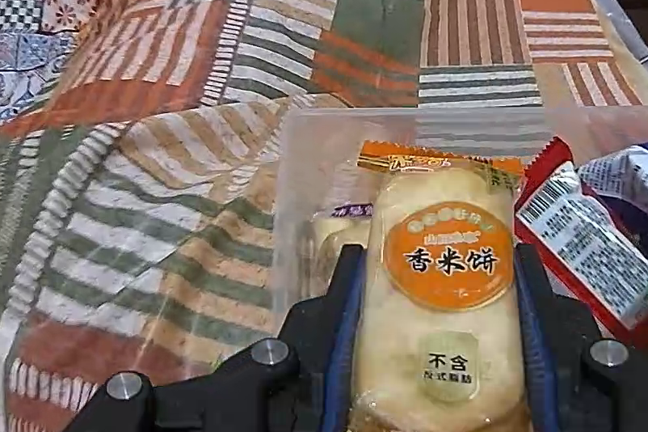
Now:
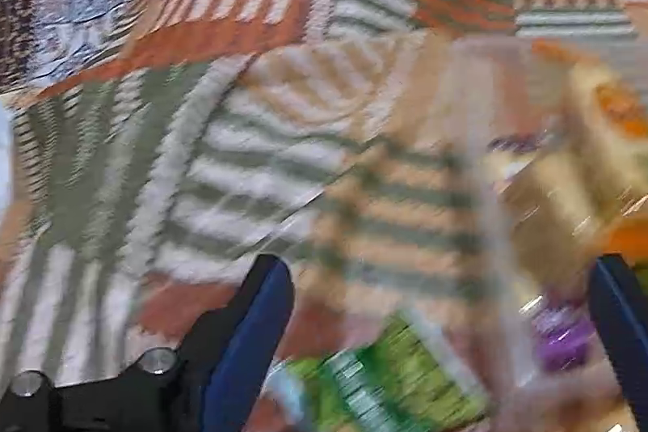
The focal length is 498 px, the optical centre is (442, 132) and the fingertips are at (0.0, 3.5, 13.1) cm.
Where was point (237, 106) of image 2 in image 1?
[115, 167]
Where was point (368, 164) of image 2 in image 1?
[221, 225]
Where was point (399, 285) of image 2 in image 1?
[238, 339]
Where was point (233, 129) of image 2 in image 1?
[110, 187]
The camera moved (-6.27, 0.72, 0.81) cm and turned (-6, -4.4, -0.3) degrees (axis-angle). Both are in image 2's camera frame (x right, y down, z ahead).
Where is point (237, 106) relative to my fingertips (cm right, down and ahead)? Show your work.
In image 1: (115, 167)
Lens distortion: too large to triangulate
Estimated depth ≈ 25.6 cm
Right of the camera ≈ -11.3 cm
Down from the camera ≈ -1.4 cm
Offset = (right, down, depth) - fingertips = (-11.3, -1.4, 25.6) - (0.0, 3.5, 13.1) = (-11.3, -4.9, 12.5) cm
Would the fingertips close on that exact spot? no
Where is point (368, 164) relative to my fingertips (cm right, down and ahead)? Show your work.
In image 1: (221, 225)
Lens distortion: too large to triangulate
Estimated depth ≈ 25.2 cm
Right of the camera = (x - centre x) * depth / focal length = (368 - 442) * 25.2 / 498 = -3.7 cm
Down from the camera = (y - centre y) * depth / focal length = (164 - 132) * 25.2 / 498 = 1.6 cm
Offset = (right, down, depth) - fingertips = (-3.7, 1.6, 25.2) - (0.0, 3.5, 13.1) = (-3.7, -1.9, 12.1) cm
Would the fingertips close on that exact spot? no
